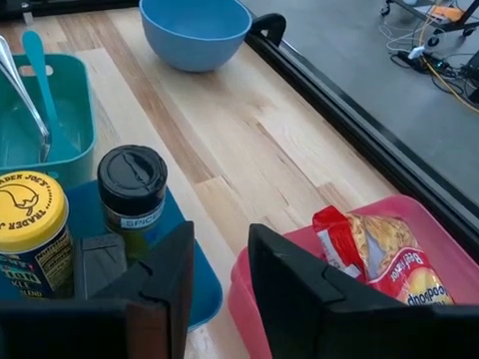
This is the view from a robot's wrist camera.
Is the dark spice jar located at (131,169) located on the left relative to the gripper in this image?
yes
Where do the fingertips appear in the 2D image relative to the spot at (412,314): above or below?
In the 2D image, the fingertips are above the spot at (412,314).
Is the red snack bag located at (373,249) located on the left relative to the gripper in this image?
no
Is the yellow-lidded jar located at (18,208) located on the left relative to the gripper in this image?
yes
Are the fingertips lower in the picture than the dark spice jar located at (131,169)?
Yes.
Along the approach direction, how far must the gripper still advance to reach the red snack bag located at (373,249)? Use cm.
I'd say 9.1 centimetres.
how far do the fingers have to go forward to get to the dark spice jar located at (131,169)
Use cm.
9.9 centimetres ahead.
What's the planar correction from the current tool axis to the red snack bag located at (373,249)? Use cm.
Shift 11.1 centimetres to the right and 6.4 centimetres down.
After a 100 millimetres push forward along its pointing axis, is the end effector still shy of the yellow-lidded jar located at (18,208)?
no
